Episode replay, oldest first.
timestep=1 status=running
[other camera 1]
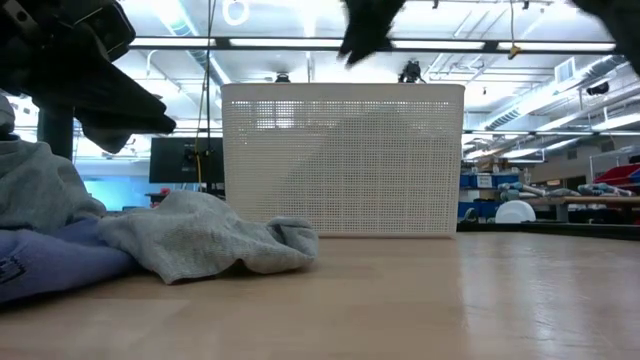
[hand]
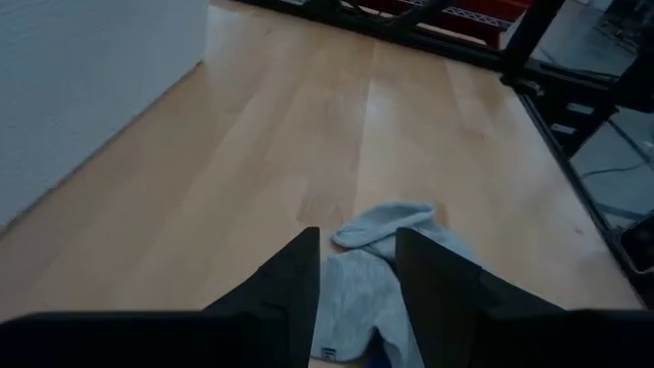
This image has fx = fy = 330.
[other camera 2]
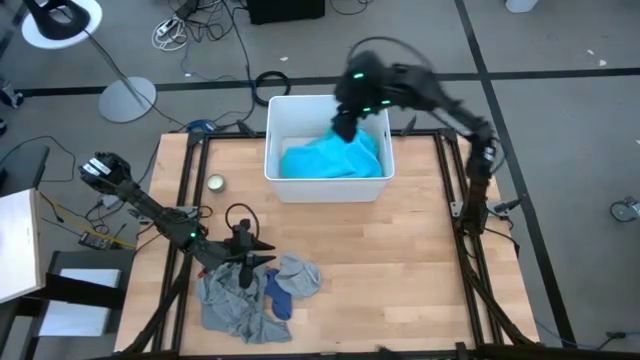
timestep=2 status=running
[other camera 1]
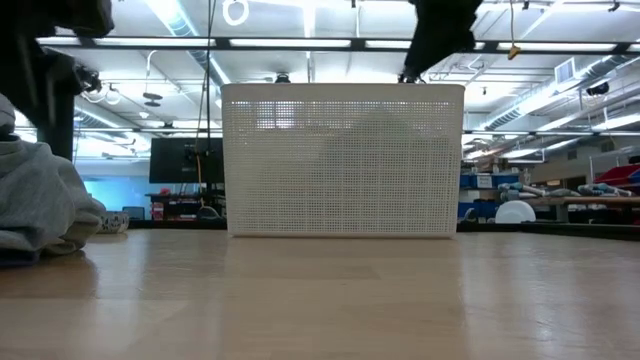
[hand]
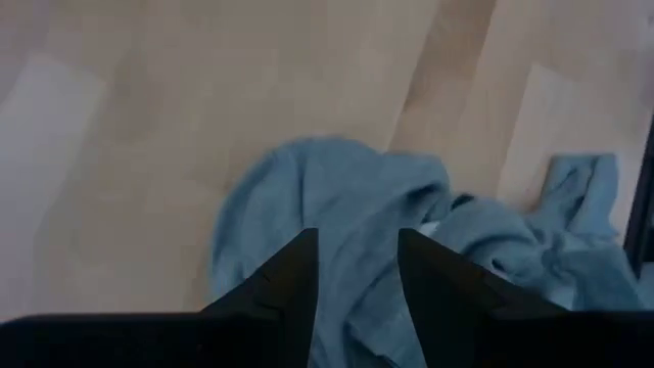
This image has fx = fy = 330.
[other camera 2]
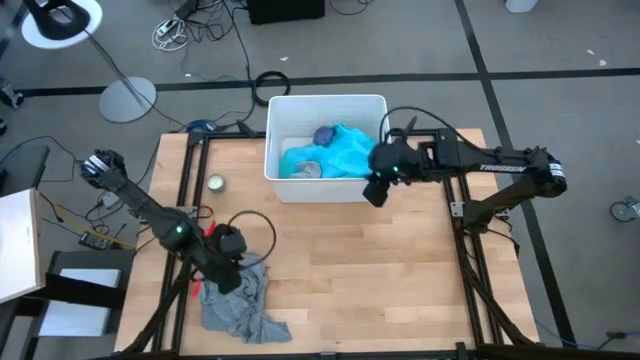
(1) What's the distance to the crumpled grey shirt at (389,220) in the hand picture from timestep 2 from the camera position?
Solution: 7.3 inches.
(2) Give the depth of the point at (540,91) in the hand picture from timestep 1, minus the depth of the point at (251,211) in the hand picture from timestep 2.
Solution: 17.1 inches.
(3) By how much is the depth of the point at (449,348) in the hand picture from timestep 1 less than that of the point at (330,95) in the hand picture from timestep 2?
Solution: 5.5 inches.
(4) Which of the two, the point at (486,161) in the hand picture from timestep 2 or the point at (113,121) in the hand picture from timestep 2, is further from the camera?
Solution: The point at (486,161) in the hand picture from timestep 2.
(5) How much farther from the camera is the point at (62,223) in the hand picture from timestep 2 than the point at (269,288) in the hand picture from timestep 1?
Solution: 4.5 inches.
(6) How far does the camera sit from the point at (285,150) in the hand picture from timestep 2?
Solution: 7.3 inches.
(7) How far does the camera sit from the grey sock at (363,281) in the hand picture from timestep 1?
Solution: 8.1 inches.
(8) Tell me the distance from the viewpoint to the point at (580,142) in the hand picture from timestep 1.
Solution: 26.4 inches.
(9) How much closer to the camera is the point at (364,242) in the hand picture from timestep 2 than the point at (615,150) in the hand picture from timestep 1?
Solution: 88.4 inches.
